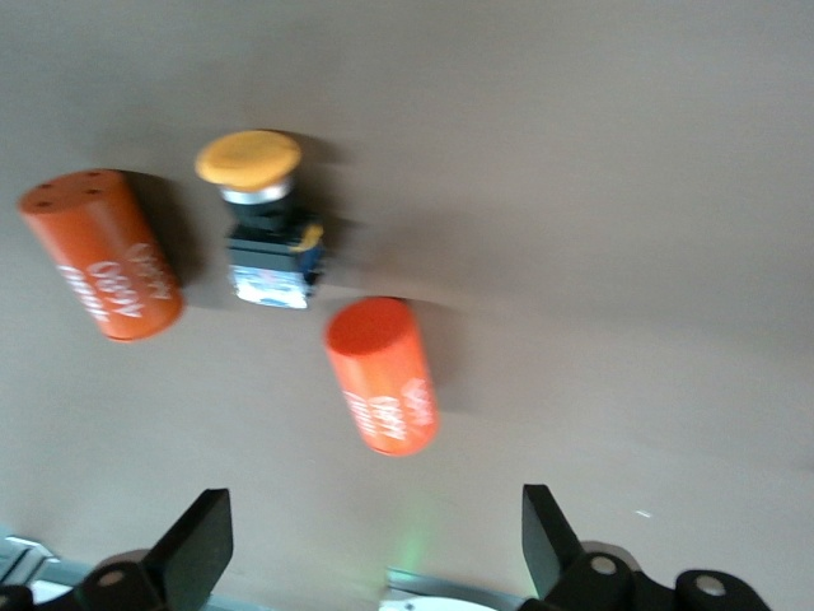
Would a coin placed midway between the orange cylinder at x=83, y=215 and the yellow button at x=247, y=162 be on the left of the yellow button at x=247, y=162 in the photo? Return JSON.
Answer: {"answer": "yes"}
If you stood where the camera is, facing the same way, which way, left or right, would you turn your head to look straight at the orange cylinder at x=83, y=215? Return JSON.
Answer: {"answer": "left"}
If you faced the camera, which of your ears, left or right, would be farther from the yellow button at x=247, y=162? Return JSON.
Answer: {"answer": "left"}
